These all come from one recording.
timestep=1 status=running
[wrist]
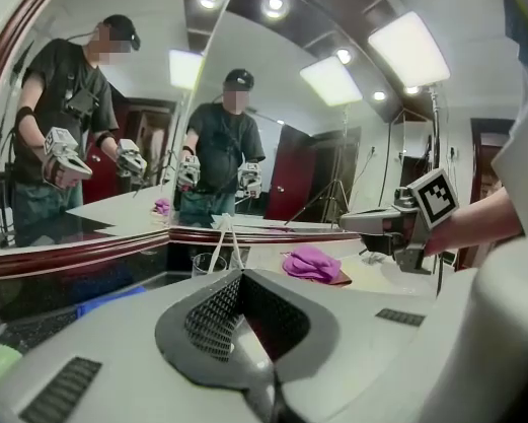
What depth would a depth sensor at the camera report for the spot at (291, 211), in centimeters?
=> The z-distance from the camera to the spot at (291, 211) is 223.8 cm.
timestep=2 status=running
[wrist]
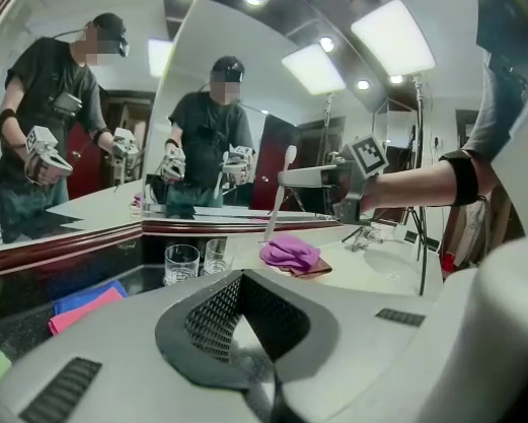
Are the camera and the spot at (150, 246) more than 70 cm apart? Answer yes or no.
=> No.
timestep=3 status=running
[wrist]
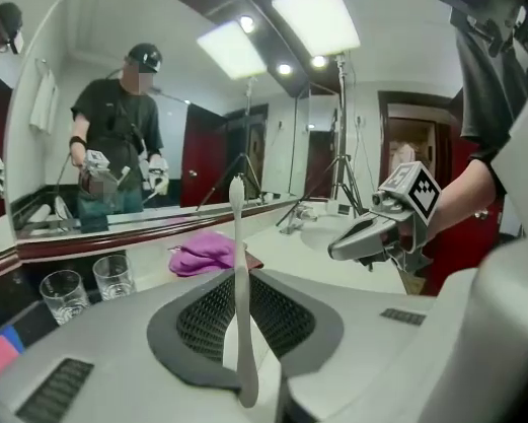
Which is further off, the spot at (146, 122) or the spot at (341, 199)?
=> Ranking the spot at (146, 122) and the spot at (341, 199) by depth, the farther comes out as the spot at (341, 199).
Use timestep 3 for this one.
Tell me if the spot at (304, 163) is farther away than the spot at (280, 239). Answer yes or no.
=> Yes.
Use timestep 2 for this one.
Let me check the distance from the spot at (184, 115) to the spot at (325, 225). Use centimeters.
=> Taking depth into account, the spot at (184, 115) and the spot at (325, 225) are 102.3 cm apart.
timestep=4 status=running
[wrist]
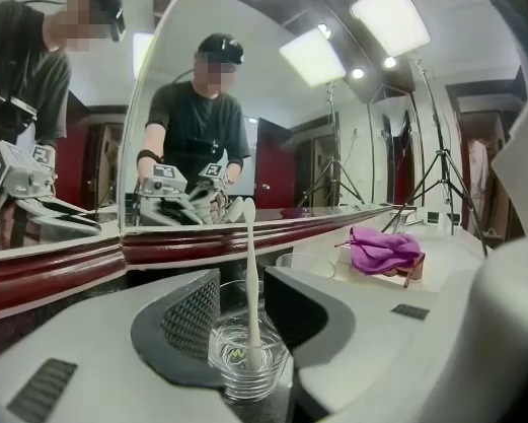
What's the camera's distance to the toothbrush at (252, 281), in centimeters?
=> As far as I can tell, the toothbrush at (252, 281) is 14.6 cm from the camera.
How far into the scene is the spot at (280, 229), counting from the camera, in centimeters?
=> Measured from the camera, the spot at (280, 229) is 23.6 cm away.
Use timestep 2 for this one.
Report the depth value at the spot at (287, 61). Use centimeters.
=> The spot at (287, 61) is at a depth of 70.6 cm.
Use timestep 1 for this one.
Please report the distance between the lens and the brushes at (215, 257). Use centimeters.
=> The brushes at (215, 257) are at a depth of 35.1 cm.
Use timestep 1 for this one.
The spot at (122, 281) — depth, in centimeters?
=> The z-distance from the camera to the spot at (122, 281) is 23.3 cm.
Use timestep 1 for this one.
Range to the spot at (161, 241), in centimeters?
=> From where the picture was taken, the spot at (161, 241) is about 31.3 cm away.
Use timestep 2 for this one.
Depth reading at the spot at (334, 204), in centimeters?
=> Seen from the camera, the spot at (334, 204) lies at a depth of 26.5 cm.
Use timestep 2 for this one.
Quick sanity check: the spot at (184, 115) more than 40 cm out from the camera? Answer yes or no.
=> Yes.
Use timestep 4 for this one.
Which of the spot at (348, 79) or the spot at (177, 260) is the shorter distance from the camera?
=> Of the spot at (348, 79) and the spot at (177, 260), nearest the camera position is the spot at (177, 260).
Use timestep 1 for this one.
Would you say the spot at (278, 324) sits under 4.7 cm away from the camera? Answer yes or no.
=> No.
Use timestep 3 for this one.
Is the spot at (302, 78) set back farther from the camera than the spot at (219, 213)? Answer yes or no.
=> Yes.
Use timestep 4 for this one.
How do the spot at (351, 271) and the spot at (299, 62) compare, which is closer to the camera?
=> Comparing the spot at (351, 271) and the spot at (299, 62), the smaller distance from the camera belongs to the spot at (351, 271).
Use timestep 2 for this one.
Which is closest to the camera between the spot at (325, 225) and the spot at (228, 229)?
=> Checking the spot at (325, 225) against the spot at (228, 229), the one with less depth is the spot at (228, 229).
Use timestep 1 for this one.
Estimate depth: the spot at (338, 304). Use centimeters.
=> The image puts the spot at (338, 304) at a depth of 5.9 cm.
